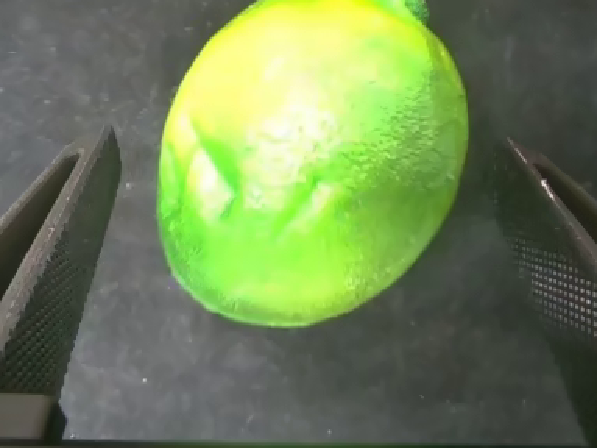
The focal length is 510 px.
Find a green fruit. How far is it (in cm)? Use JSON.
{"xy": [315, 139], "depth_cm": 8.3}
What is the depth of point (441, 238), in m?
0.151
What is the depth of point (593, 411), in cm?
8.6
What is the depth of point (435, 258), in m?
0.153
